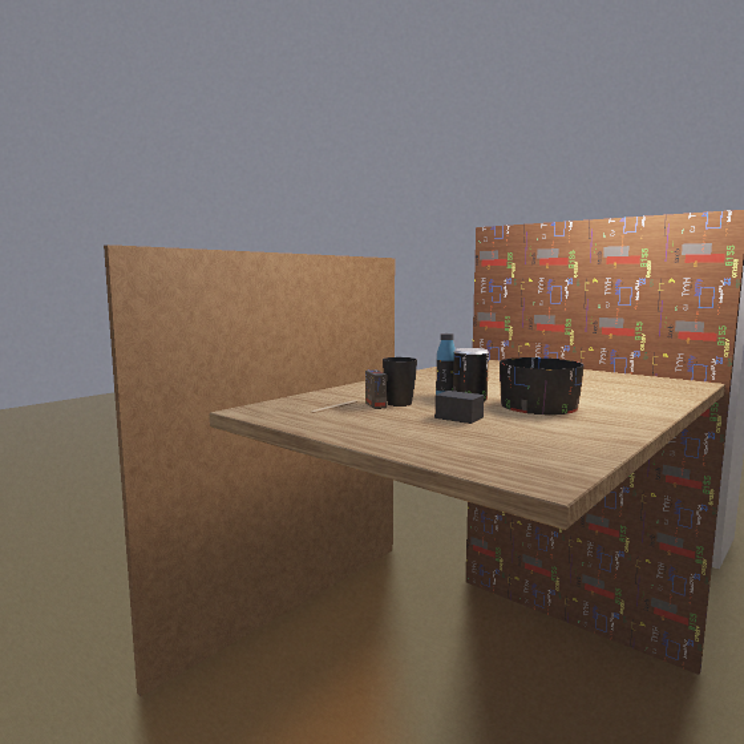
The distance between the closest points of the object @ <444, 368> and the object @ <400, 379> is 7.6 cm.
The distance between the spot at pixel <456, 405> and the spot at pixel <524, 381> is 15.8 cm.
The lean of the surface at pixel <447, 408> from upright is 0°.
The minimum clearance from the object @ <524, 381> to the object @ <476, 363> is 2.6 cm.
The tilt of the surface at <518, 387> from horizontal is 86°.
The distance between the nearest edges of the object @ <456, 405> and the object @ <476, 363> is 9.7 cm.
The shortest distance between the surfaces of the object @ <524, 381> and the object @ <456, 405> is 9.0 cm.
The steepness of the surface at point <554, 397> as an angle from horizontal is 85°.
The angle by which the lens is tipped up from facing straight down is 81°.
